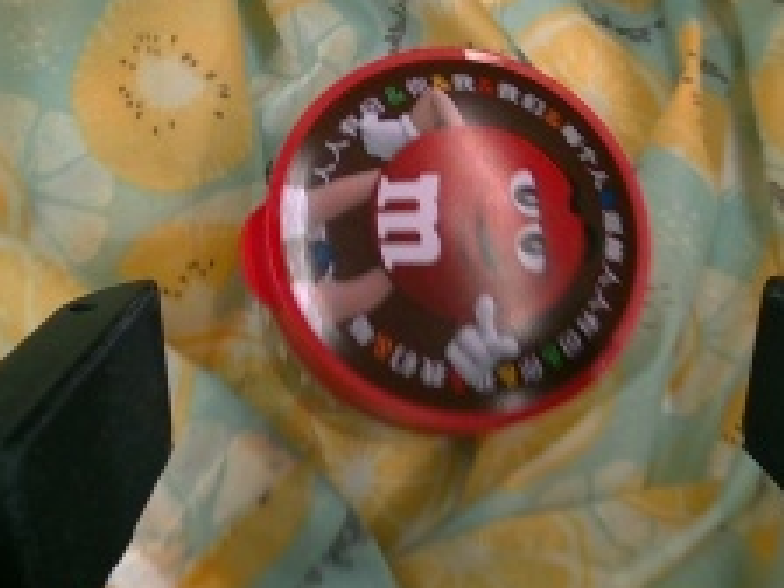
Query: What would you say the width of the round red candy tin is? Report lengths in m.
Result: about 0.063 m
